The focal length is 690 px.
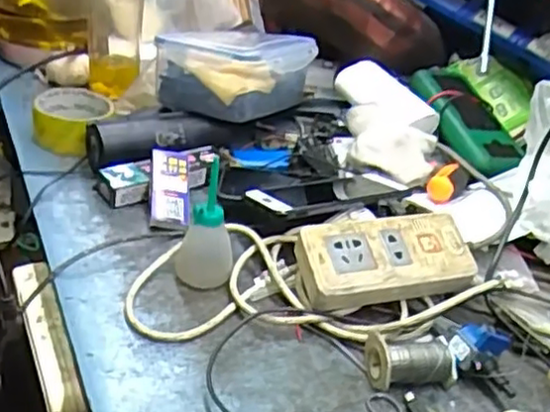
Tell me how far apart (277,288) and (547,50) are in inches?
18.85

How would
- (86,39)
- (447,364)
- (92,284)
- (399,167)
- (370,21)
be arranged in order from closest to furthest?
1. (447,364)
2. (92,284)
3. (399,167)
4. (370,21)
5. (86,39)

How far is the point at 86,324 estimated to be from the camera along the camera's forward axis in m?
0.542

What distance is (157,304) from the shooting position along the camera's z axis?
0.575 meters

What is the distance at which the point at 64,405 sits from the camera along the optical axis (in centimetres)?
52.2

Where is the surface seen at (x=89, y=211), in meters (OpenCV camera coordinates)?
(-0.182, 0.005, 0.682)

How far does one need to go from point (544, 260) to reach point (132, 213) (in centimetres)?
40.9

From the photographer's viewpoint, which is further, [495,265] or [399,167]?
[399,167]

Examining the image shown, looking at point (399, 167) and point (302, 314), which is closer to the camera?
point (302, 314)

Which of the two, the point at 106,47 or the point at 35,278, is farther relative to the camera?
the point at 106,47

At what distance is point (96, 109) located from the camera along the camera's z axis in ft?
2.660

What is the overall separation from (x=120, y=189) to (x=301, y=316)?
245 millimetres

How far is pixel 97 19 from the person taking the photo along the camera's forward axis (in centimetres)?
92.4

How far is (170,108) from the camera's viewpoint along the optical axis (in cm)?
79.6

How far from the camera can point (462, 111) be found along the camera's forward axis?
0.855 m

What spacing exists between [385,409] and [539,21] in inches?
23.15

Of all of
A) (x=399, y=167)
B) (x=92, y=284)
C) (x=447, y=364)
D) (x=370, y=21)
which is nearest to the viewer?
(x=447, y=364)

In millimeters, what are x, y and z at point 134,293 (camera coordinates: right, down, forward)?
(-118, 74, 583)

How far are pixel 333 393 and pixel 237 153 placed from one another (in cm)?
35.7

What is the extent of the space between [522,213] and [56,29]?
26.43 inches

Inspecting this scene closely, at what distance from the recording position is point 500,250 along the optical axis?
63.7 centimetres

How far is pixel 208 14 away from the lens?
943mm

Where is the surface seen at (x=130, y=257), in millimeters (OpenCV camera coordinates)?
(-130, 47, 625)
